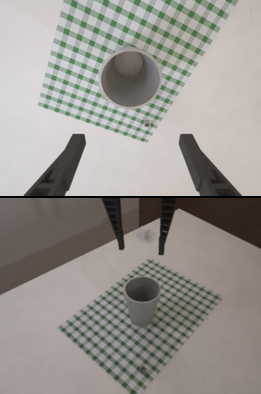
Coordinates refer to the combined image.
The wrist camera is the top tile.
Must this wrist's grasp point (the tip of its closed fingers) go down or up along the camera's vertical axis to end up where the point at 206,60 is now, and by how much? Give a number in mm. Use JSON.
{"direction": "up", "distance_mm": 89}

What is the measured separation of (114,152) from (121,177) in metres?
0.082

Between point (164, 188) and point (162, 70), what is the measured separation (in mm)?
314

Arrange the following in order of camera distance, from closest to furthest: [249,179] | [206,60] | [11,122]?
1. [206,60]
2. [11,122]
3. [249,179]

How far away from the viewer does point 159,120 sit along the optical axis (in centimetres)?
32.0

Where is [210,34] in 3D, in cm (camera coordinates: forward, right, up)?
(25.3, 12.5, 10.0)

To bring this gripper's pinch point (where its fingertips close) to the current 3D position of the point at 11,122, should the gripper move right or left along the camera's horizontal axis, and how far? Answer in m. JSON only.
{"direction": "left", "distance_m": 0.230}

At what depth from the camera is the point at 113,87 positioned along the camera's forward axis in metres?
0.219

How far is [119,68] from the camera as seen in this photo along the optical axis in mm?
267

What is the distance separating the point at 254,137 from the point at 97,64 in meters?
0.362

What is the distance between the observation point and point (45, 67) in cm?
26.6

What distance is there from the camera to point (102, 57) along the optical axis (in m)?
0.262

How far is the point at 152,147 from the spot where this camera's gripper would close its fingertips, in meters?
0.267

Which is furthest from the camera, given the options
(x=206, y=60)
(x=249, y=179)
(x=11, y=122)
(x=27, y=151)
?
(x=249, y=179)

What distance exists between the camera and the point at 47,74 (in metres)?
0.271

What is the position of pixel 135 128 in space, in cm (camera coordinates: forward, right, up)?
(32.6, 1.0, -6.1)

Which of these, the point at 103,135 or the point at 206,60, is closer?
the point at 206,60

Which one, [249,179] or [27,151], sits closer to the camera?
[27,151]

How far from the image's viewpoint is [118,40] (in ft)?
0.826

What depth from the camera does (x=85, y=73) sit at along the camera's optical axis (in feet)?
0.893

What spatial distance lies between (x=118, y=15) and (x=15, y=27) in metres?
0.153

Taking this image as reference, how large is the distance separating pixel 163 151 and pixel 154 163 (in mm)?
39

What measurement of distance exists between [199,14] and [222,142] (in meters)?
0.268

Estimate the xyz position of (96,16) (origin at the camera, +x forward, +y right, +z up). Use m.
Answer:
(0.236, -0.050, 0.118)

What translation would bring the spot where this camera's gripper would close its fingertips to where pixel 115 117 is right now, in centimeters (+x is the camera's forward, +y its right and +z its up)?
(21.1, -2.9, -1.2)

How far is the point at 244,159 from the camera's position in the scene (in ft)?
1.244

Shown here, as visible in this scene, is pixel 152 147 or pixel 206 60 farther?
pixel 152 147
